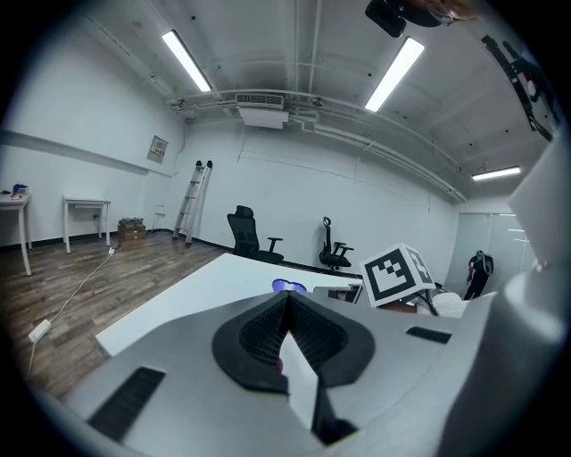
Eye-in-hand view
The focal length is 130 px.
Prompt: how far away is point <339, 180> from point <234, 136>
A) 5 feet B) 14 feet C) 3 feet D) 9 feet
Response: D) 9 feet

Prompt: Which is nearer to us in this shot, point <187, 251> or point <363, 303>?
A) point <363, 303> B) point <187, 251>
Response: A) point <363, 303>

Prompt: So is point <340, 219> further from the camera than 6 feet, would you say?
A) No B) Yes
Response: B) Yes

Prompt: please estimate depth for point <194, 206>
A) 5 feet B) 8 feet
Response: B) 8 feet

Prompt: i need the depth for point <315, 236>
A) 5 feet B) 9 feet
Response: B) 9 feet

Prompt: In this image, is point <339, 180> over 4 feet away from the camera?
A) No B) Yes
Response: B) Yes

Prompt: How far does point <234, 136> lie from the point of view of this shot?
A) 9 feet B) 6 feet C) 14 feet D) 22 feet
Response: A) 9 feet

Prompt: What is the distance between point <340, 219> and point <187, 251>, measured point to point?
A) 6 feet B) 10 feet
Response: B) 10 feet

